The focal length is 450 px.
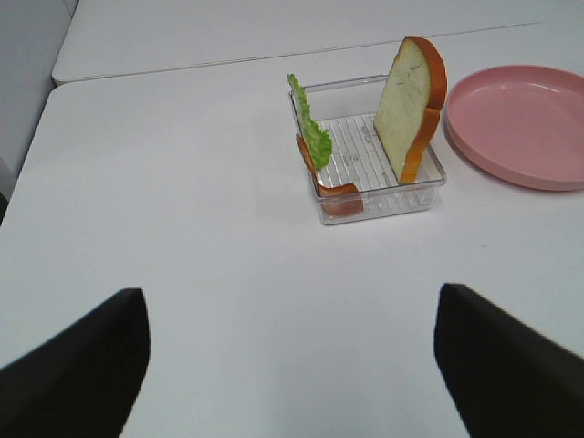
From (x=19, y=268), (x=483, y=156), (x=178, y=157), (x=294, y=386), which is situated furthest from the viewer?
(x=178, y=157)

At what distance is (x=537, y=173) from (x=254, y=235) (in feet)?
1.05

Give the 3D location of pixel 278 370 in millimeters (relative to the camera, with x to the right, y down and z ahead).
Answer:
(-10, 144, 379)

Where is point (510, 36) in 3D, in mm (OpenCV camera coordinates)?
(340, -250, 702)

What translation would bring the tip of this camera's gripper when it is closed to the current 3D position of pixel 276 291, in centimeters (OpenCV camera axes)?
(-1.3, 5.6, 30.8)

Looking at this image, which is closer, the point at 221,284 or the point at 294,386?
the point at 294,386

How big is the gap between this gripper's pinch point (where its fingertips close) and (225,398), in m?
0.28

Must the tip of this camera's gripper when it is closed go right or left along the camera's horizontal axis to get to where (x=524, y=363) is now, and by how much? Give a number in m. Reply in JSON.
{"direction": "right", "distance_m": 0.042}

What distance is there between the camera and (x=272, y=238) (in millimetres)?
470

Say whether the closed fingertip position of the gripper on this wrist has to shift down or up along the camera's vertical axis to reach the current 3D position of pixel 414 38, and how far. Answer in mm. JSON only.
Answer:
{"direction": "up", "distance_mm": 193}

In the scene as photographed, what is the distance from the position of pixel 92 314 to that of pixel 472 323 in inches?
3.29

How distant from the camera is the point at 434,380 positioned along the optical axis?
368mm

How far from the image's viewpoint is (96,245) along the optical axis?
476 millimetres

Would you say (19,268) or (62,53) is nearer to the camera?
(19,268)

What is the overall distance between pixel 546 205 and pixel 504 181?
0.162 ft

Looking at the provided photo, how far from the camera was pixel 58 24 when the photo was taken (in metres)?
0.76

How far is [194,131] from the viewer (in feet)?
1.94

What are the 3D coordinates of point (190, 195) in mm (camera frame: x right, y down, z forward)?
(-115, -4, 516)

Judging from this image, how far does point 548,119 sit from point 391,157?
214mm

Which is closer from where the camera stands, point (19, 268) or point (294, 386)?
point (294, 386)

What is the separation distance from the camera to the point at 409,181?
1.626 ft

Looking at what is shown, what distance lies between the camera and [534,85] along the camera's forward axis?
59.7cm

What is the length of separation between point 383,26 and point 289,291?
513 millimetres

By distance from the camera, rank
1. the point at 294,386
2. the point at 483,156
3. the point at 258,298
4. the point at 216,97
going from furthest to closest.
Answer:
the point at 216,97
the point at 483,156
the point at 258,298
the point at 294,386

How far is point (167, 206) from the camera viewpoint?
0.51 m

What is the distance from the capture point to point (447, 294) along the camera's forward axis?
0.11 meters

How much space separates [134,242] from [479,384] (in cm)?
43.0
